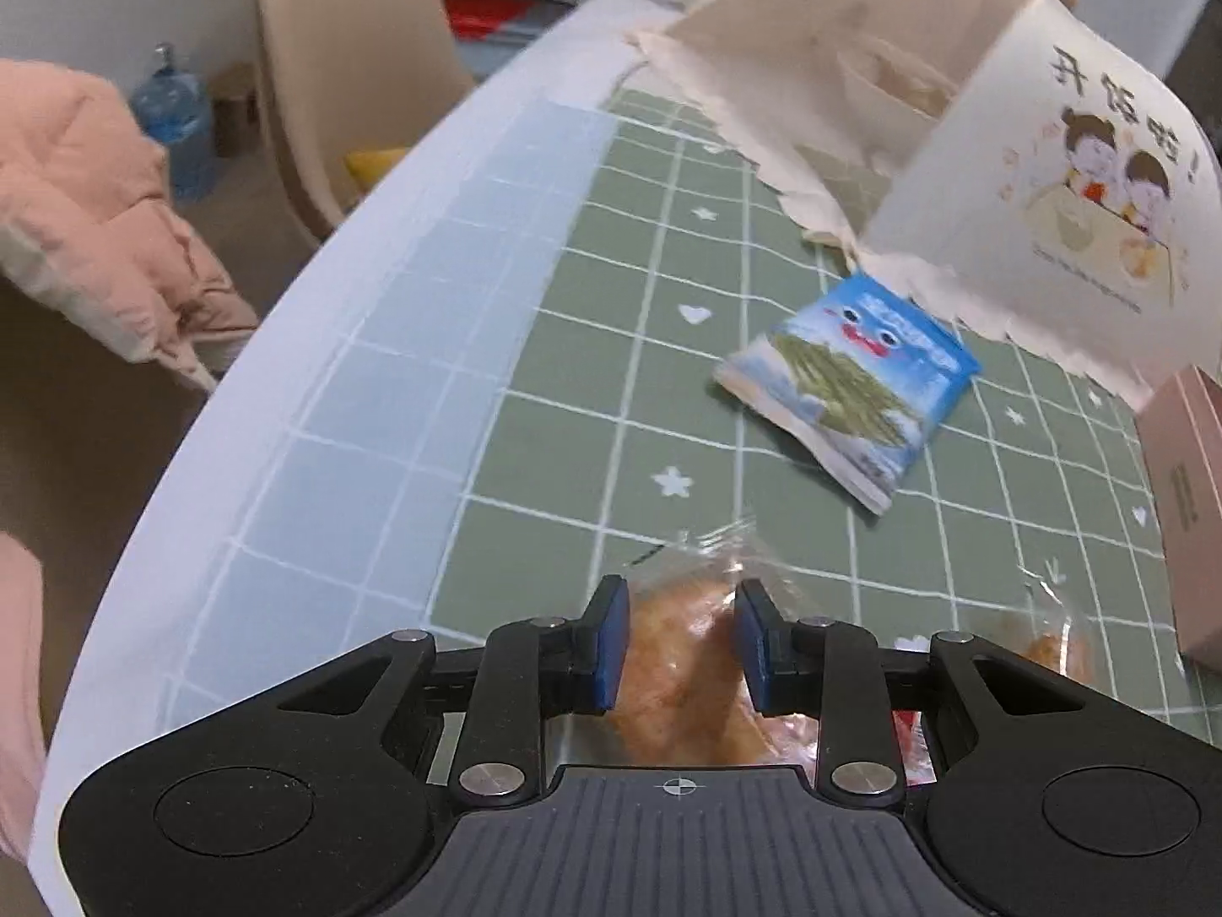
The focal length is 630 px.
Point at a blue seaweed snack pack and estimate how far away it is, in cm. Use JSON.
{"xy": [860, 375], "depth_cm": 27.2}
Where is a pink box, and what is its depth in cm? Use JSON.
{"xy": [1207, 516], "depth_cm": 26.8}
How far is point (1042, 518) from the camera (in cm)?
27.8
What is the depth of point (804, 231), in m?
0.370
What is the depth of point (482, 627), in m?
0.177
